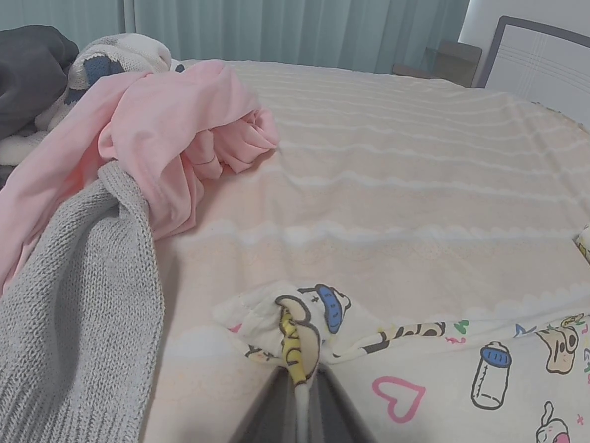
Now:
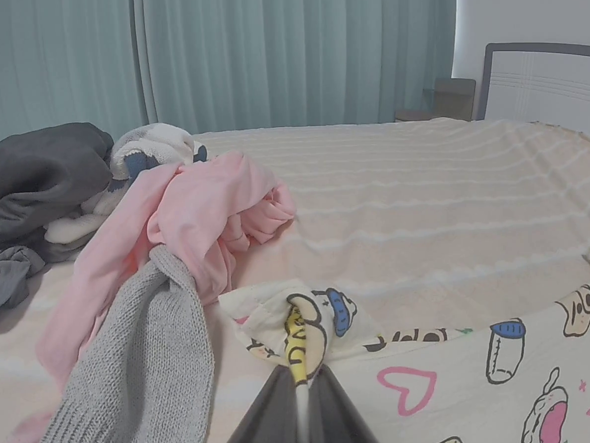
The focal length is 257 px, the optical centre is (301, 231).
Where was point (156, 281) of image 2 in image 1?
[101, 204]
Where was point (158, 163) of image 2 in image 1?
[123, 69]
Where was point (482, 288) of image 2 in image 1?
[478, 252]
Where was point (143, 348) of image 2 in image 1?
[79, 286]
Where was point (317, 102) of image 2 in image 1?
[311, 45]
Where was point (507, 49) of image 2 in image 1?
[520, 26]
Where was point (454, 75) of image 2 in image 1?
[461, 39]
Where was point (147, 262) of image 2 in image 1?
[94, 181]
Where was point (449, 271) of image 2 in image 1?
[444, 228]
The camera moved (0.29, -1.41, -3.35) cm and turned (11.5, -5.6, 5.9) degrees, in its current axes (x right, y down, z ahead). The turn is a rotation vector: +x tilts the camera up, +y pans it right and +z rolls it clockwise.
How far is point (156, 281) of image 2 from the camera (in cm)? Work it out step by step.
Match in image 1: (101, 204)
Lens distortion: too large to triangulate
Depth by eye ≈ 16.0 cm
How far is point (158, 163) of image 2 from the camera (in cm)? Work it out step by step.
Match in image 1: (123, 69)
Lens distortion: too large to triangulate
Depth by eye ≈ 24.3 cm
